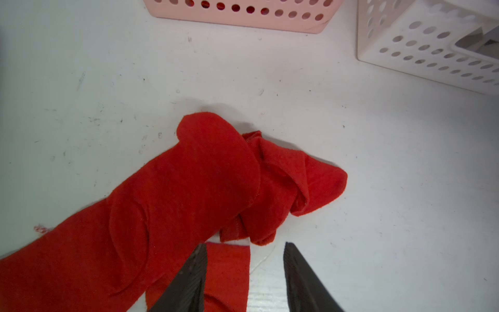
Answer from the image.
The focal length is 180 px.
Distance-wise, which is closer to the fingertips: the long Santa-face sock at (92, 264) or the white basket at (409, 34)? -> the long Santa-face sock
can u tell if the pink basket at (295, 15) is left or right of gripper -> right
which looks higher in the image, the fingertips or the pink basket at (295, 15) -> the pink basket at (295, 15)
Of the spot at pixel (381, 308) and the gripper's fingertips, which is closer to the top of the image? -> the gripper's fingertips
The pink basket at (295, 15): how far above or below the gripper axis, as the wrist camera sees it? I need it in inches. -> up 5.0 inches
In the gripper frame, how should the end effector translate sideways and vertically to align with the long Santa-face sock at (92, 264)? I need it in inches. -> left 4.5 inches; down 1.6 inches
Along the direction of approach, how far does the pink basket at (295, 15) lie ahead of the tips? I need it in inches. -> 6.4 inches
